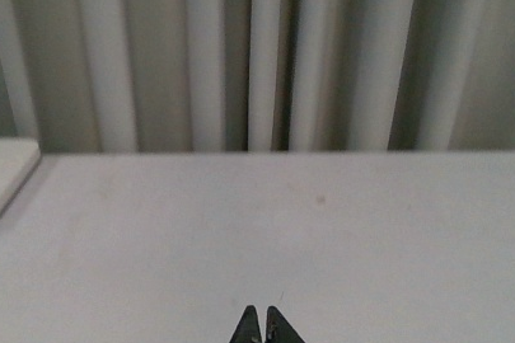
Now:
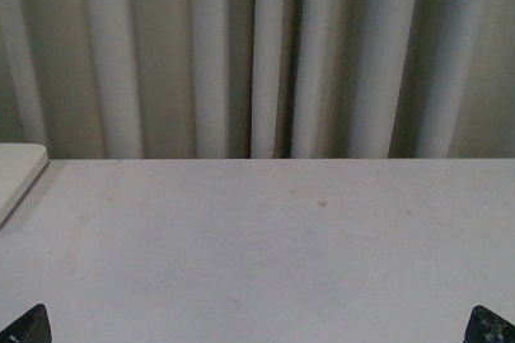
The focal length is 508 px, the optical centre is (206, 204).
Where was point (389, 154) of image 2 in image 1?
[389, 144]
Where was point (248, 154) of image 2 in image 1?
[245, 145]
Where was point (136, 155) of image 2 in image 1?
[131, 148]
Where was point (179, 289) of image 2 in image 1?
[175, 289]
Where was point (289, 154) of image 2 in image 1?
[287, 144]
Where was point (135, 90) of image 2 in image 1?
[129, 83]
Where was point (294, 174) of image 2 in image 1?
[292, 168]
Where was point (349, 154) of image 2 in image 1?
[348, 144]
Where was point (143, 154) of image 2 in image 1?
[138, 147]
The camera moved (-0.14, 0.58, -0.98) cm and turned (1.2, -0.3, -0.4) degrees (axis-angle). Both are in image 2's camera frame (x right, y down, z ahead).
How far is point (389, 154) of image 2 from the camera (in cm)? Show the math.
Same point in image 1: (389, 144)
Lens distortion: small
Without the rotation = (389, 144) rotated by (-1.2, 0.3, 0.4) degrees = (392, 156)
Shift in x = 392 - 389 = 3 px, too small to triangulate
Depth by eye ≈ 59.1 cm
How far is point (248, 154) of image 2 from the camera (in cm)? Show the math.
Same point in image 1: (245, 145)
Lens distortion: small
Without the rotation = (245, 145) rotated by (-1.2, 0.3, 0.4) degrees = (248, 156)
Shift in y = 156 - 154 = 2 px, too small to triangulate
Depth by eye ≈ 60.2 cm
